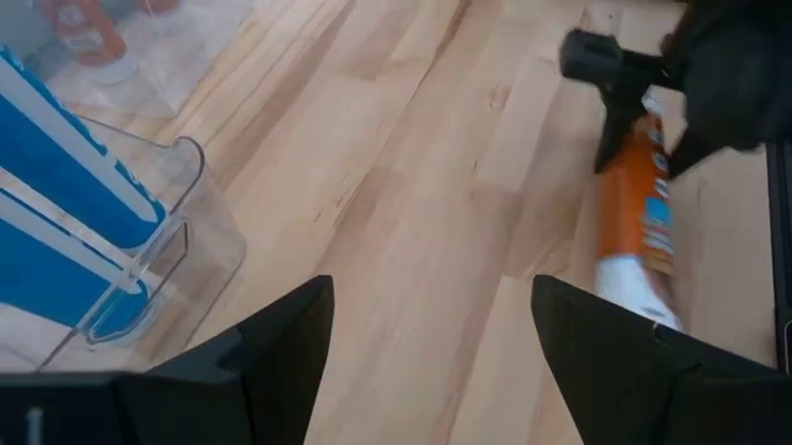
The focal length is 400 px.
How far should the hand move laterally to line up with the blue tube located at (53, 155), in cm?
20.8 cm to the left
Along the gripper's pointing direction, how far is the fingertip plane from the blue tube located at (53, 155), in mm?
about 129 mm
